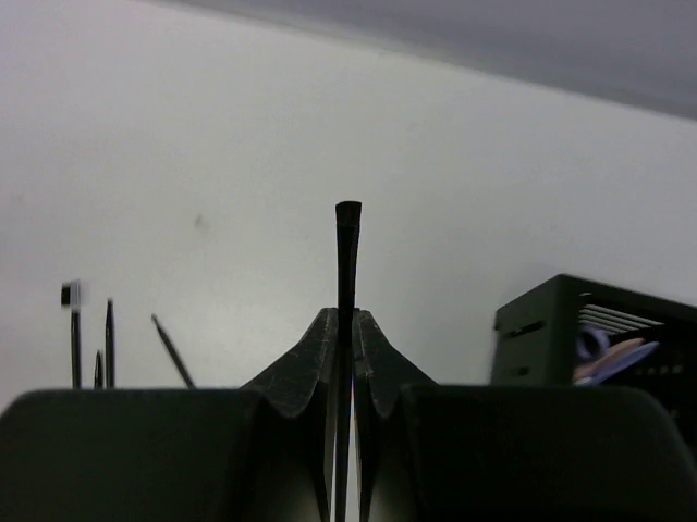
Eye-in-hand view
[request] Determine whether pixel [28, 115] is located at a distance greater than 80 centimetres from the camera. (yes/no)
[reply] no
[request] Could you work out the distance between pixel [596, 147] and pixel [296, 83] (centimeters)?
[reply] 32.1 centimetres
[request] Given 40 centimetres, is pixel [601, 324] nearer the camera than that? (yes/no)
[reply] yes
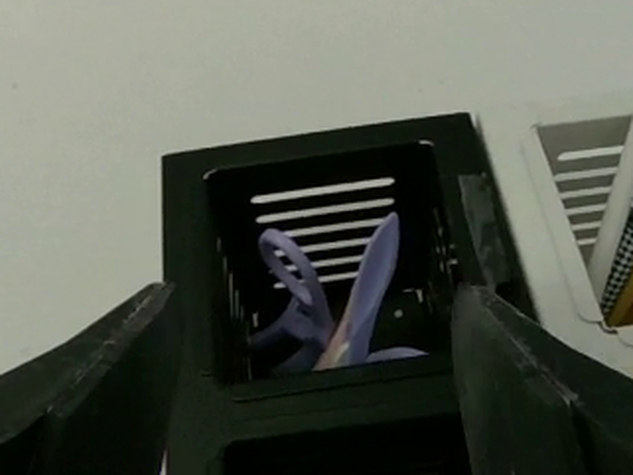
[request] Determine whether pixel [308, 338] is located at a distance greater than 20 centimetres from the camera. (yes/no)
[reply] yes
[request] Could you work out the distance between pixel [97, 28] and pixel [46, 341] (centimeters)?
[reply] 21.2 centimetres
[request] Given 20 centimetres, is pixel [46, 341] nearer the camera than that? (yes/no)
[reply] no
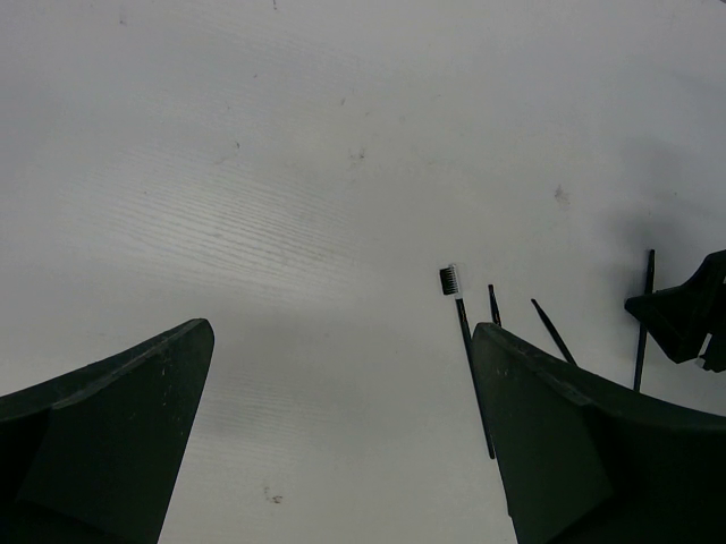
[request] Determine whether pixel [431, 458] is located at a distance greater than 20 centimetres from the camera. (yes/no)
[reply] yes
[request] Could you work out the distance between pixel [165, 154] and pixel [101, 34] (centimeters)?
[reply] 8.8 centimetres
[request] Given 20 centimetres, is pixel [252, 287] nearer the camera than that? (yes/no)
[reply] no
